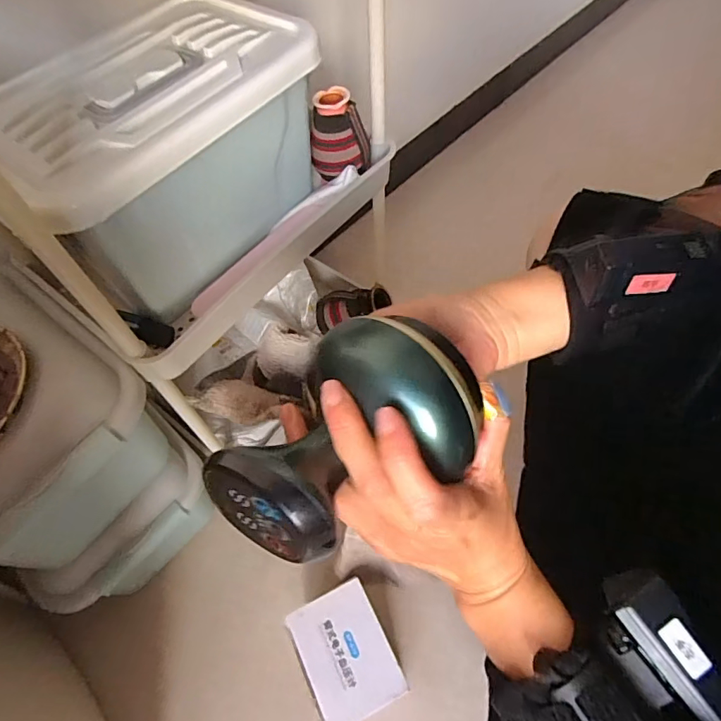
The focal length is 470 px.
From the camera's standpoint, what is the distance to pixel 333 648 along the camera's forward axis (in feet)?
1.46

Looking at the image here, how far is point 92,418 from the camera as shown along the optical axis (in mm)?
367

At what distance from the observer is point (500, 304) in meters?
0.30

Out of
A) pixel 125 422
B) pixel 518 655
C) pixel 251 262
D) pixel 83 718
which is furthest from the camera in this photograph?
pixel 83 718

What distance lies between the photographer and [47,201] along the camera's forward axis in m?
0.30

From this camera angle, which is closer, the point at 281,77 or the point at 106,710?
the point at 281,77

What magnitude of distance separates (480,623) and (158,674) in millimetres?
507

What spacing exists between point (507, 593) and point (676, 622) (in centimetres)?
7.8

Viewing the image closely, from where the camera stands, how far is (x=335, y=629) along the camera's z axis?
0.45 m

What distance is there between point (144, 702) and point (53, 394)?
42.9 cm

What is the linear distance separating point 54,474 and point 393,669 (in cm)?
34.2

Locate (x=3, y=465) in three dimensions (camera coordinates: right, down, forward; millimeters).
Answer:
(-260, 76, 331)

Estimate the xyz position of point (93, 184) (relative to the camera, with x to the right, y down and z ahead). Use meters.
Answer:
(-0.185, -0.122, 0.314)

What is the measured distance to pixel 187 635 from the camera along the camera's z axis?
23.26 inches

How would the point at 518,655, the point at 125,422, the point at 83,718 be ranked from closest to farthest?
the point at 518,655
the point at 125,422
the point at 83,718

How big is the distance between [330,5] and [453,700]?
88.0 centimetres

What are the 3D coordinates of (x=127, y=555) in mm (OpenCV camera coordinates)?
(-253, 211, 502)

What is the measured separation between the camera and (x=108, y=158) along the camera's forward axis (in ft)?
1.07

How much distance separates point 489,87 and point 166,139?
974mm

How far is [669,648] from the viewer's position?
0.24m

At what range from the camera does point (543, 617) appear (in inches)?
9.56

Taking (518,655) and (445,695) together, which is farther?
(445,695)

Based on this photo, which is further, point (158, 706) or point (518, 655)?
point (158, 706)
